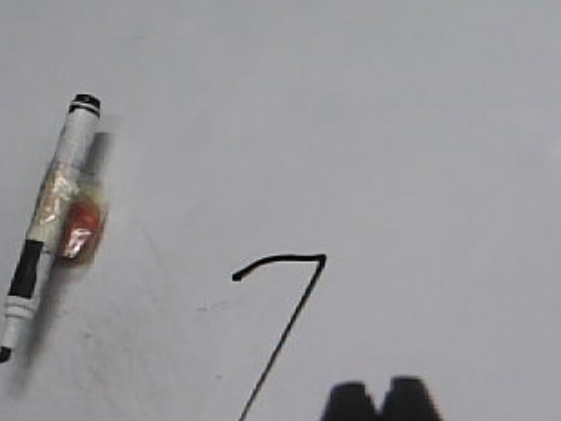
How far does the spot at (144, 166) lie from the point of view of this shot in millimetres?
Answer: 461 mm
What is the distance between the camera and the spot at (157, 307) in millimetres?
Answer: 422 mm
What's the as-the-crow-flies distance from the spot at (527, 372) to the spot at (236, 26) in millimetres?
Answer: 240 mm
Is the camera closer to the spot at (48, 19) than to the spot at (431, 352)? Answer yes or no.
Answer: No
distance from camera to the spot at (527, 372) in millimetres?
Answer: 332 mm
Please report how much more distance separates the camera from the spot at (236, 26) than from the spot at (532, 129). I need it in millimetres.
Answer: 99 mm
